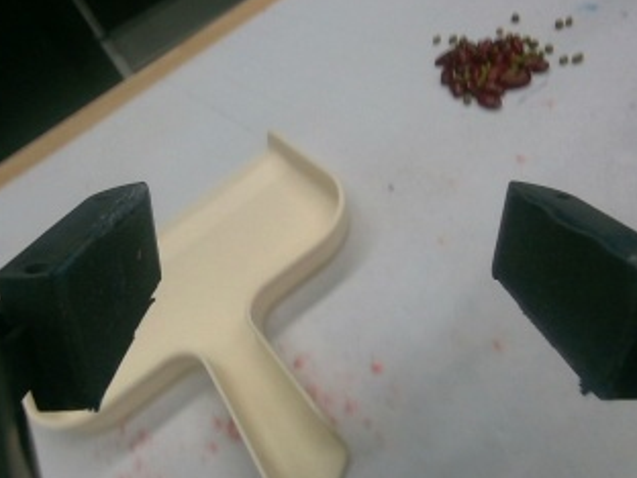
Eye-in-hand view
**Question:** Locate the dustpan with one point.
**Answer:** <250, 268>

